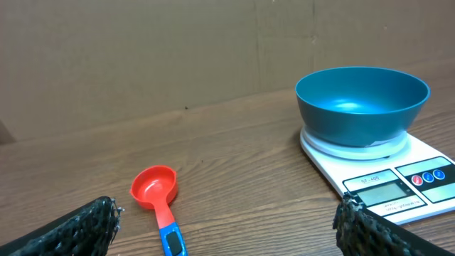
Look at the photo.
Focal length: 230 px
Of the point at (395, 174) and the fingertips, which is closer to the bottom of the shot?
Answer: the fingertips
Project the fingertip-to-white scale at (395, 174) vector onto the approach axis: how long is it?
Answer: approximately 0.160 meters
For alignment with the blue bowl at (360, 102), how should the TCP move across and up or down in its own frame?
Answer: right by 0.227 meters / down by 0.060 meters
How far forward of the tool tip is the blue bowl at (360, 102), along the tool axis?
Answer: approximately 0.304 meters
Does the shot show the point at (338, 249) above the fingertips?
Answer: no
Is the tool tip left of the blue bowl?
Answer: yes
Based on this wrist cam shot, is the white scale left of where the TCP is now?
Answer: no
